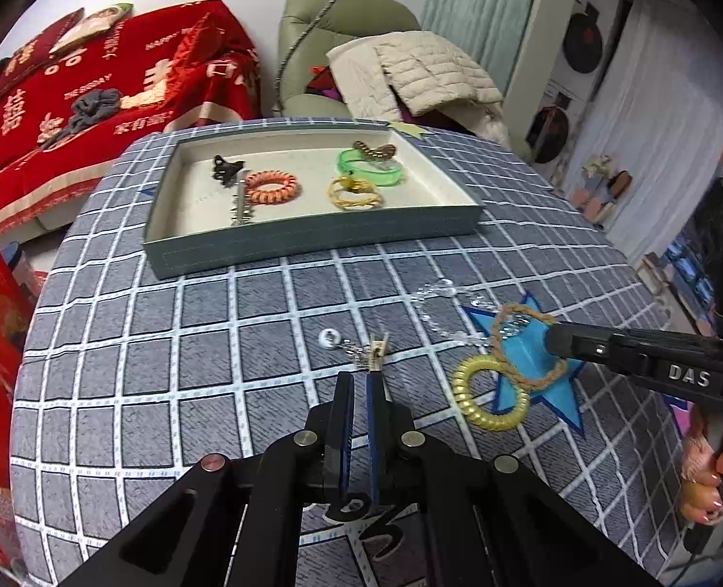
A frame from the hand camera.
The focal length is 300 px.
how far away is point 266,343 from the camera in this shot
16.9 cm
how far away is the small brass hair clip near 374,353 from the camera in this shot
17.5 cm
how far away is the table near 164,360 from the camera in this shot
14.7 cm
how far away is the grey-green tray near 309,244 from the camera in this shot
21.8 cm
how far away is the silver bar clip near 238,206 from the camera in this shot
23.3 cm
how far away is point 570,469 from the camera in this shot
13.6 cm
